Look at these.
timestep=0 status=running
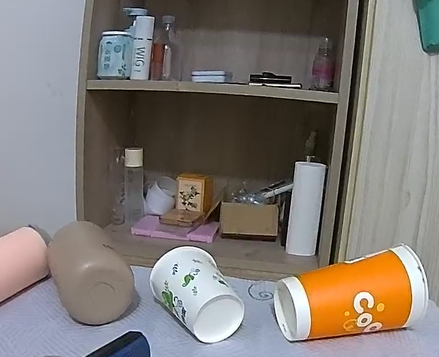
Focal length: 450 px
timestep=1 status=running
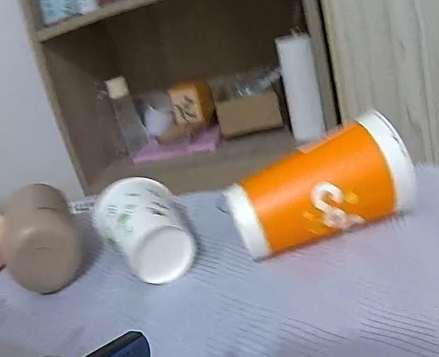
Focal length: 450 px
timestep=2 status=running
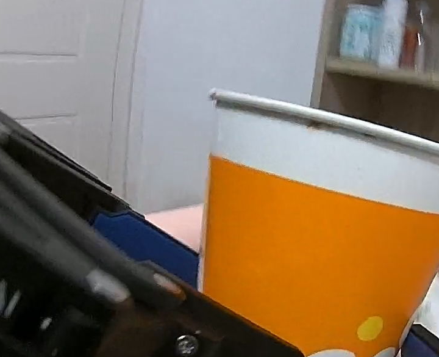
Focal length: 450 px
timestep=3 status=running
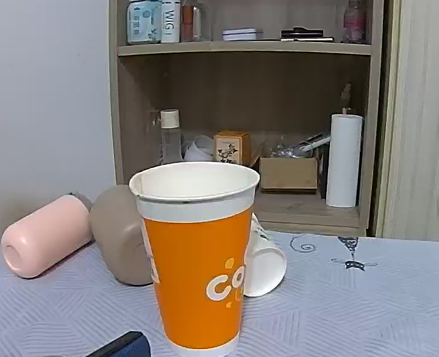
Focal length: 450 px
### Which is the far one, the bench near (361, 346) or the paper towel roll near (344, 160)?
paper towel roll

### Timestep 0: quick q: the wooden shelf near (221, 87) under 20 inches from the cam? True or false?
false

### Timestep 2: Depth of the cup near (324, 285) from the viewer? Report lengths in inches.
4.2

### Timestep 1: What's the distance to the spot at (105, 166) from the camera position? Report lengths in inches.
36.3

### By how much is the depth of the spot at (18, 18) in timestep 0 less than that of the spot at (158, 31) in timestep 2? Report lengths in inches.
10.4

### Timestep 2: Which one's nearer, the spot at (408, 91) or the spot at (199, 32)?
spot at (408, 91)

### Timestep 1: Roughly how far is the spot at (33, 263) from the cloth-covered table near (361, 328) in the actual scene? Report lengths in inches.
10.8

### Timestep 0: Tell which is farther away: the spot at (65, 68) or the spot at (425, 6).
spot at (65, 68)

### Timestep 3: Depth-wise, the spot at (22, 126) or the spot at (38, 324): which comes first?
spot at (38, 324)

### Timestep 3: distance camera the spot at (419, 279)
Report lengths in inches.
16.8

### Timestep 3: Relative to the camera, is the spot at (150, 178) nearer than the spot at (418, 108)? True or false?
true

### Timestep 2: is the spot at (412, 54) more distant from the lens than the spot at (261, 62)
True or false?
false

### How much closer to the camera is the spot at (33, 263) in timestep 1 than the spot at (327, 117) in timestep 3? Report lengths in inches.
26.0

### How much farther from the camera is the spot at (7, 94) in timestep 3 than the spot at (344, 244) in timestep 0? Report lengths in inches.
22.8

